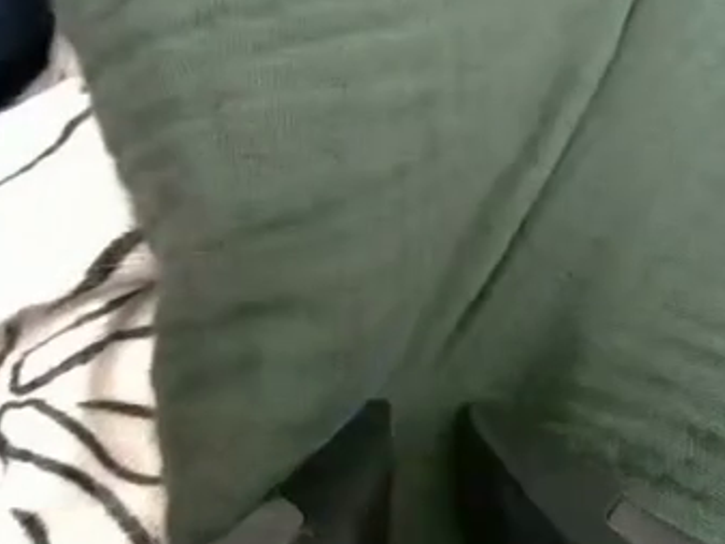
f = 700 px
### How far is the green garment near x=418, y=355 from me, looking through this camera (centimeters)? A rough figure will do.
It's about 11 centimeters away.

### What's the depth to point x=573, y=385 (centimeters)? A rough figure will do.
It's 11 centimeters away.

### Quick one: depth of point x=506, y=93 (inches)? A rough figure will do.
5 inches or so.

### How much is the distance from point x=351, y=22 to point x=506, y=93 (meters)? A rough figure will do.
I get 0.03 meters.

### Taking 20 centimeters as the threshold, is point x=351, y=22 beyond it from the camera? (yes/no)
no

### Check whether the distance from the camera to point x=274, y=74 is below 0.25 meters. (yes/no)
yes

